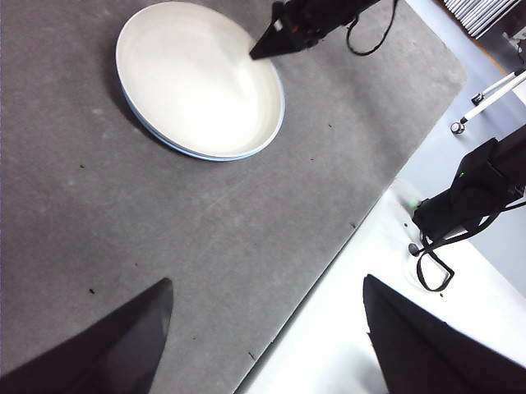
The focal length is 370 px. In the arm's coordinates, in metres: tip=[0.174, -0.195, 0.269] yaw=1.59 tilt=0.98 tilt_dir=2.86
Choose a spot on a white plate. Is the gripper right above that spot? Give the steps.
White plate: at (192, 78)
Spot straight below the gripper: (153, 377)
Error right in the picture: about -0.007 m (measured parallel to the ground, though from here the point appears right of the landing spot)
Error up in the picture: about 0.343 m
Picture right, in the arm's axes = (cos(yaw), sin(yaw)) = (cos(1.59), sin(1.59)) = (-0.019, 1.000)
Picture up, in the arm's axes = (-sin(yaw), cos(yaw)) = (-1.000, -0.019)
Move = error right * picture right + error up * picture up = -0.007 * (-0.019, 1.000) + 0.343 * (-1.000, -0.019) = (-0.343, -0.014) m
Goal = tip + move = (0.174, -0.195) + (-0.343, -0.014) = (-0.169, -0.209) m
Length of the move = sqrt((-0.343)^2 + (-0.014)^2) = 0.343 m
Lined up (within 0.02 m)? 0.343 >= 0.02, so no
